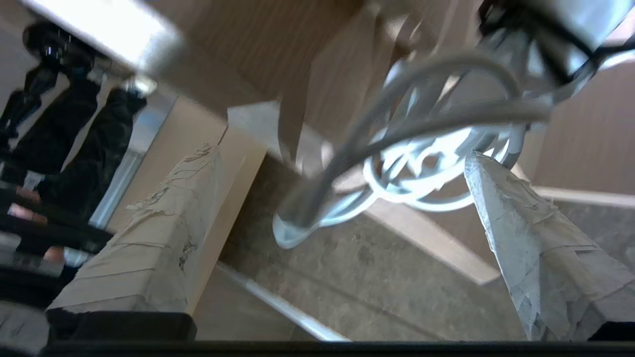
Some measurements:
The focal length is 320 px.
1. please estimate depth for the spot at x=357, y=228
It's 58.8 cm away.
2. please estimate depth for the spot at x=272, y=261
It's 61.8 cm away.
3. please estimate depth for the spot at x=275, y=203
It's 70.3 cm away.
